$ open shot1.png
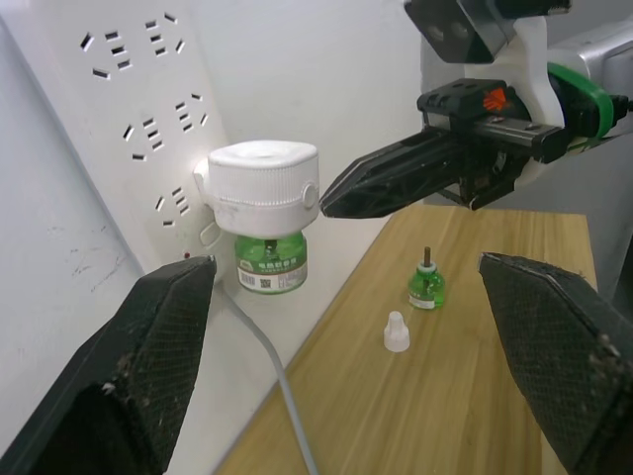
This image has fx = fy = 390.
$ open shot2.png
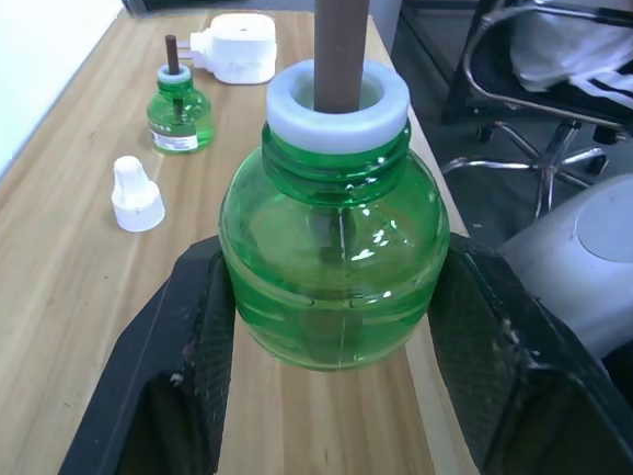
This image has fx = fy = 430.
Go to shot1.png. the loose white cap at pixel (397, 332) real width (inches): 1.0
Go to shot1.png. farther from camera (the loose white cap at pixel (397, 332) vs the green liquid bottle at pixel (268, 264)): loose white cap
